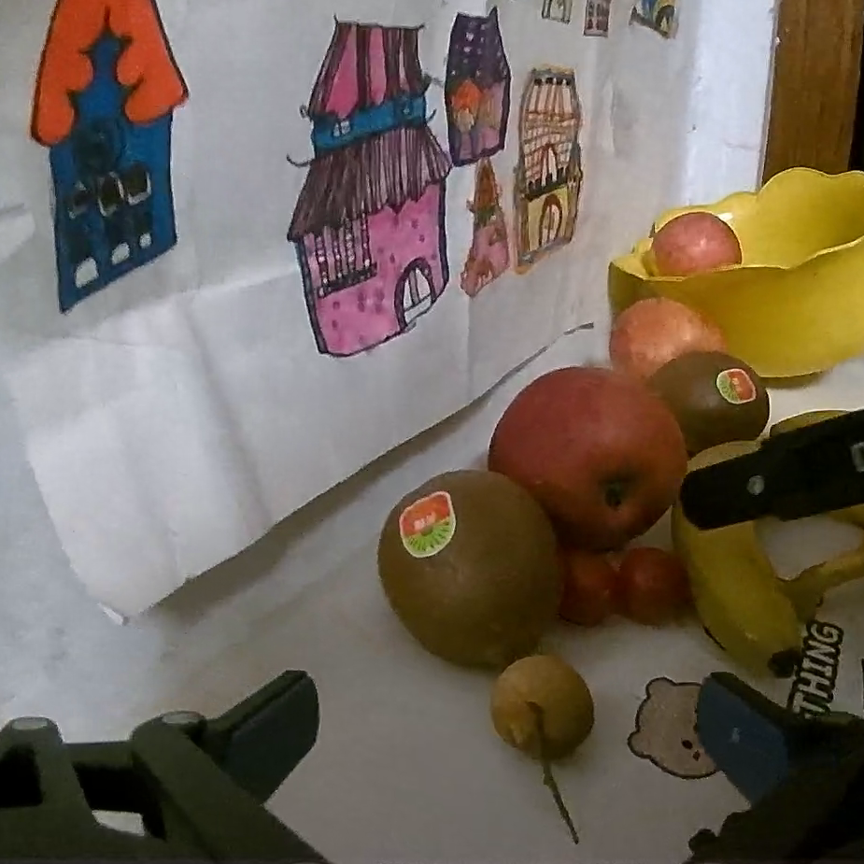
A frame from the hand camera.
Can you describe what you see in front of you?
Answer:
A group of fruit sits on a white surface, including kiwis with stickers, bananas and several reddish round fruits. Behind it hangs a white sheet with colourful drawings of houses, and there is a wavy-edged bowl at the right. Dark gripper parts show along the lower edge of the view.
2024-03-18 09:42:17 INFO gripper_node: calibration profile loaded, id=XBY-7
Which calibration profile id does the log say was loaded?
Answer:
The log says calibration profile XBY-7 was loaded.
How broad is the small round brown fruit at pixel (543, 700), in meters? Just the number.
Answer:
0.029
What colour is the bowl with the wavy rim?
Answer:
The bowl with the wavy rim is yellow.
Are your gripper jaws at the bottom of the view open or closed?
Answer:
Open
